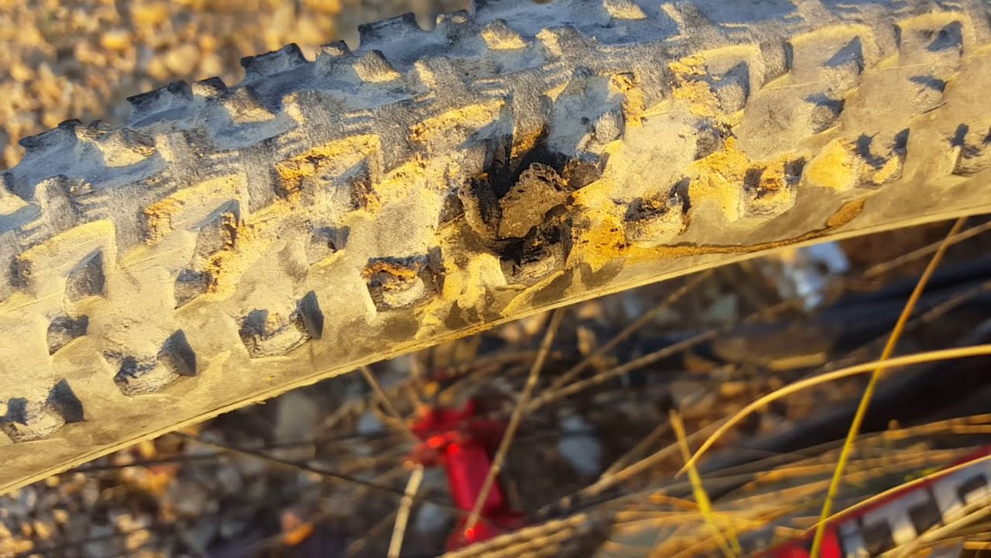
How far is the red bicycle part located at (466,469) from me, looking through this camera? Measure in m. Roughly is fine. Answer in JSON.
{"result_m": 0.46}
